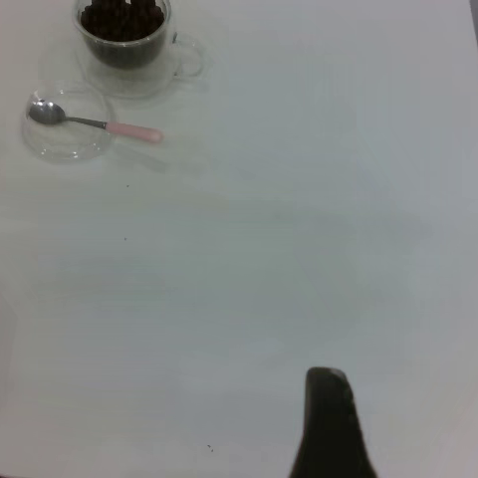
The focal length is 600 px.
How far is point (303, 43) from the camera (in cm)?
64.2
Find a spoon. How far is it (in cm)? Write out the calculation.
Pixel: (44, 112)
Edges: (29, 108), (159, 141)
Size in pixels = √((159 - 29)² + (141 - 108)²) = 134 px
Actual size ≈ 12.7 cm
Depth = focal length · actual size / size in pixels = 600 · 12.7 / 134 = 56.9 cm
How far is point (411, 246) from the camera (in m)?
0.53
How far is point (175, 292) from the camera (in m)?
0.50
